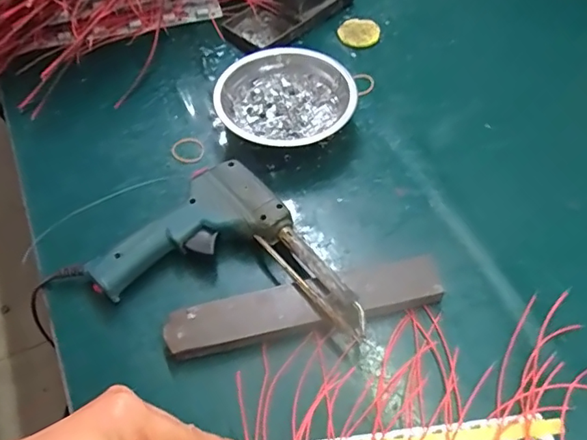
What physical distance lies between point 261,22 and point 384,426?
447mm

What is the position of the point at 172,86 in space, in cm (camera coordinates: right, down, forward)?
(-12.7, -14.0, 53.2)

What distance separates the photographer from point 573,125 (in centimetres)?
47.1

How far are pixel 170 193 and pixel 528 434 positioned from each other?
0.34 metres

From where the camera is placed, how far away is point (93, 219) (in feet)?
1.44

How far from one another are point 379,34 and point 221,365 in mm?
397

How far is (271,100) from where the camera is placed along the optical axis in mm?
499

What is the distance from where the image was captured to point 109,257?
0.39 m

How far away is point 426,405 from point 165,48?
45.0 cm

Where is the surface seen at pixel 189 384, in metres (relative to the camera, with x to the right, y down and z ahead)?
(-0.074, 0.117, 0.361)

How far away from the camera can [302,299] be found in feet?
1.22

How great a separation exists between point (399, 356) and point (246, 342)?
0.11m

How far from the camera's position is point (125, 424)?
0.27 m

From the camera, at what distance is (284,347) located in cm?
36.7

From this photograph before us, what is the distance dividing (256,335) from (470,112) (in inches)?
11.95

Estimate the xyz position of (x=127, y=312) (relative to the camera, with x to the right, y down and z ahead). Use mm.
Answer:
(-126, 71, 386)

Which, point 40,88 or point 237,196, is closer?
point 237,196

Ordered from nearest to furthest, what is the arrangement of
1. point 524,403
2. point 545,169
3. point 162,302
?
1. point 524,403
2. point 162,302
3. point 545,169

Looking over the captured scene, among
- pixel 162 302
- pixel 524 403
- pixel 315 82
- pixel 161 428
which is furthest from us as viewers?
pixel 315 82

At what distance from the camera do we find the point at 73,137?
0.49 meters

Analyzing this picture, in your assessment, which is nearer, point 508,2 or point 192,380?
point 192,380

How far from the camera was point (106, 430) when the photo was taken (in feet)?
0.87
